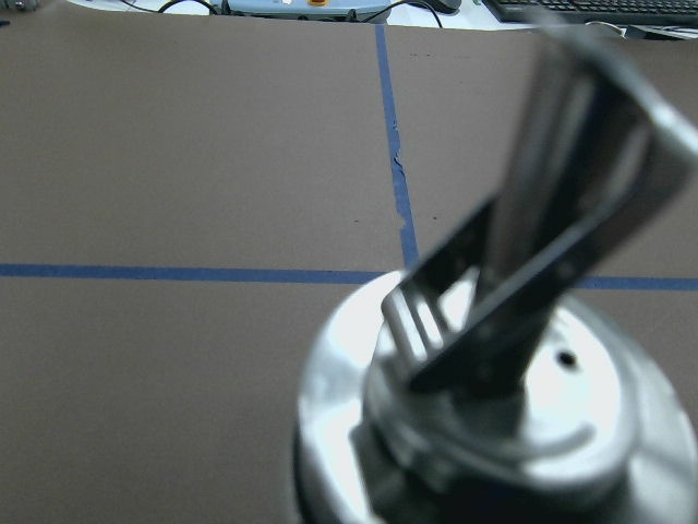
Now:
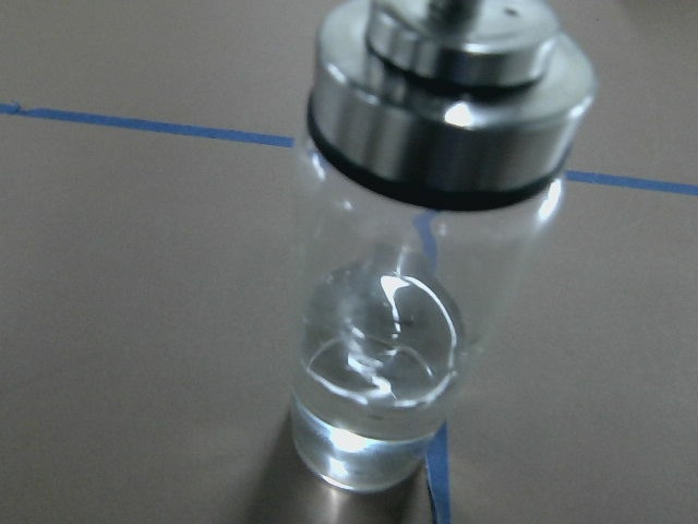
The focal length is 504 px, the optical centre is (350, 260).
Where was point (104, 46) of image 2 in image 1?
[56, 179]
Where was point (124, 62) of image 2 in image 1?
[79, 197]
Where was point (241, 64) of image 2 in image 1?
[207, 186]
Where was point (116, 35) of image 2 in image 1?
[69, 165]
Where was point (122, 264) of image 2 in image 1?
[82, 463]
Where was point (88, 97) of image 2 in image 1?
[40, 244]
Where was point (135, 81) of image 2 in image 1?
[92, 218]
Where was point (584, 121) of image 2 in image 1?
hidden
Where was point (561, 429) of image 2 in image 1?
out of view
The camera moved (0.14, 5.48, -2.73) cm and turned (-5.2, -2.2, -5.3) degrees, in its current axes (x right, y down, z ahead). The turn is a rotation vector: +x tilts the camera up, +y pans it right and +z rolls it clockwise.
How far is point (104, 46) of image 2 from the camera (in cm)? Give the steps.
In image 1: (56, 179)
Lens distortion: small
Corrected for the turn = (56, 179) rotated by (5.2, 2.2, 5.3) degrees = (86, 107)
Disparity in y = 107 - 46 = 61 px
Pixels from centre = 107 - 260 = -153 px
Depth = (focal length * move down - pixels from centre * move ahead) / disparity = (504 * 5.48 - (-153) * (-2.73)) / 61 = (2761.92 - 417.69) / 61 = 2344.23 / 61 = 38.4 cm
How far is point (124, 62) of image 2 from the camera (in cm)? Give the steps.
In image 1: (79, 197)
Lens distortion: small
Corrected for the turn = (79, 197) rotated by (5.2, 2.2, 5.3) degrees = (108, 128)
Disparity in y = 128 - 62 = 66 px
Pixels from centre = 128 - 260 = -132 px
Depth = (focal length * move down - pixels from centre * move ahead) / disparity = (504 * 5.48 - (-132) * (-2.73)) / 66 = (2761.92 - 360.36) / 66 = 2401.56 / 66 = 36.4 cm
